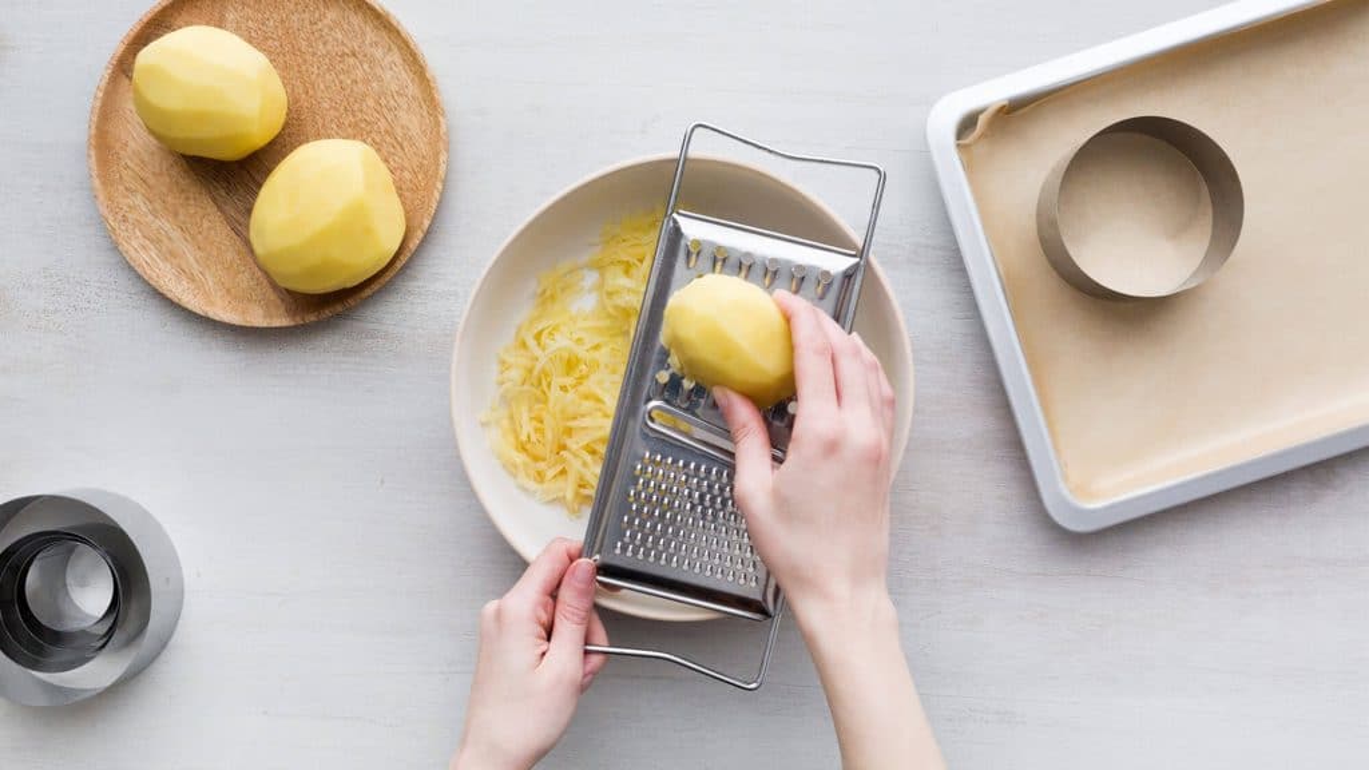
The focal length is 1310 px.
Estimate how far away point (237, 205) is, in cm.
67.9
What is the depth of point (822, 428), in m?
0.529
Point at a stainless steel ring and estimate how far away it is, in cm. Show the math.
Position in the image: (1206, 170)
Edges: (1042, 246), (1239, 175)
Size in the image = √((1239 − 1042)² + (246 − 175)²) = 209 px
Physical size ≈ 10.5 cm
Distance = focal length × physical size ÷ size in the image = 1310 × 10.5 ÷ 209 = 65.8 cm
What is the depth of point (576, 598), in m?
0.603
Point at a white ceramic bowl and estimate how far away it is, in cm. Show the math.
Position in the image: (575, 242)
Edges: (456, 440), (809, 198)
Size in the image = √((809 − 456)² + (440 − 198)²) = 428 px
Physical size ≈ 21.7 cm
Distance = focal length × physical size ÷ size in the image = 1310 × 21.7 ÷ 428 = 66.4 cm
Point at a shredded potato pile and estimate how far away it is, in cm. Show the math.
Position in the image: (571, 365)
Edges: (530, 488), (629, 217)
Size in the image = √((629 − 530)² + (488 − 217)²) = 289 px
Physical size ≈ 14.7 cm
Distance = focal length × physical size ÷ size in the image = 1310 × 14.7 ÷ 289 = 66.6 cm
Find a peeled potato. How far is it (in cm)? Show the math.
Position in the image: (207, 94)
Edges: (133, 63), (284, 123)
Size in the image = √((284 − 133)² + (123 − 63)²) = 162 px
Physical size ≈ 7.9 cm
Distance = focal length × physical size ÷ size in the image = 1310 × 7.9 ÷ 162 = 63.9 cm
